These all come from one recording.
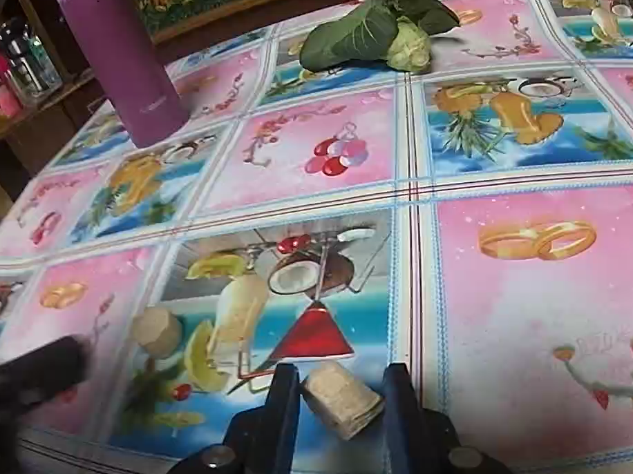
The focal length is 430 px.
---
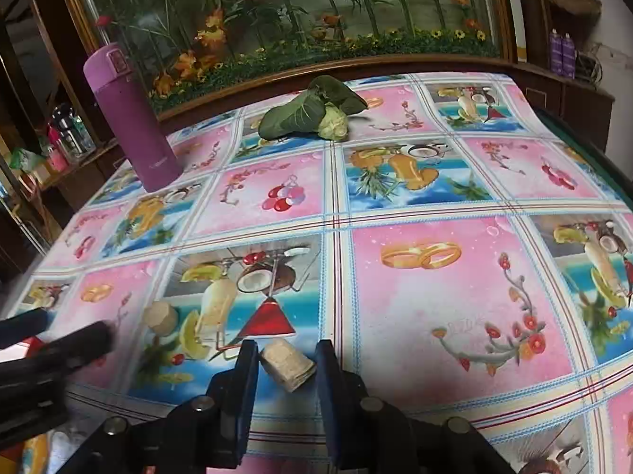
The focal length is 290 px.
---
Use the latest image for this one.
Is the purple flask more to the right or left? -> left
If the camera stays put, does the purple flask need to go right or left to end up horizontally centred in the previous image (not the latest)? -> right
